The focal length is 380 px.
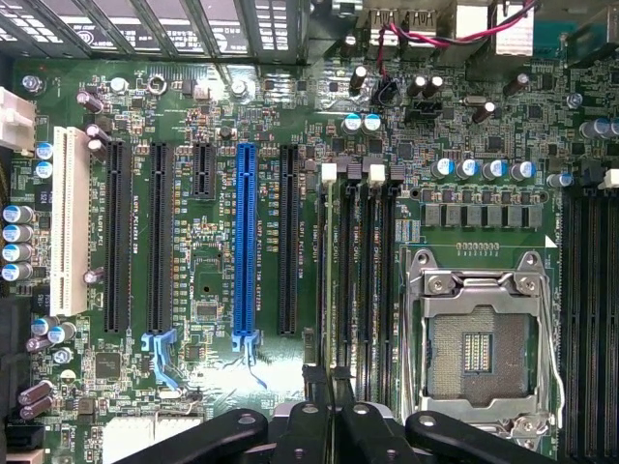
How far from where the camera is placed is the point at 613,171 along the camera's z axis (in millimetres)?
176

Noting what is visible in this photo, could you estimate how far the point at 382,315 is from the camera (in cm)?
18.8

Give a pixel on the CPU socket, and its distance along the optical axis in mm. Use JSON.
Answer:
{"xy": [479, 343], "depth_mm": 190}

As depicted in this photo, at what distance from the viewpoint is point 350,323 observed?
0.19 m

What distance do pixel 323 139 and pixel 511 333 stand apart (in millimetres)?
135

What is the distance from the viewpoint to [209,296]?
0.613 ft

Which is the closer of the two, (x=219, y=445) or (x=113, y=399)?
(x=219, y=445)

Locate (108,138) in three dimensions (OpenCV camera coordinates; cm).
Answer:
(-9.7, -4.8, 18.4)

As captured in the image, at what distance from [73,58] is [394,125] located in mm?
162

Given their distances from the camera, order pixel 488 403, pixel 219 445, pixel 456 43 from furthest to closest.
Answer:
pixel 488 403
pixel 456 43
pixel 219 445

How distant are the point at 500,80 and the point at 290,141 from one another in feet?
0.36

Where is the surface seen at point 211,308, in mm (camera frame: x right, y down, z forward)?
(-48, 36, 187)

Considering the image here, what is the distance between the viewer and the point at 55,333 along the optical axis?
0.18 metres

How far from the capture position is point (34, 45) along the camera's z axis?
175 millimetres

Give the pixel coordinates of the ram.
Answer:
[329,290]

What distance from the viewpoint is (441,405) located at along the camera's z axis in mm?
185

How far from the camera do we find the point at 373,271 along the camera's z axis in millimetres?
188

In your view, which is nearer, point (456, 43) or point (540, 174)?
point (456, 43)

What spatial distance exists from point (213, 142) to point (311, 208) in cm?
5.8
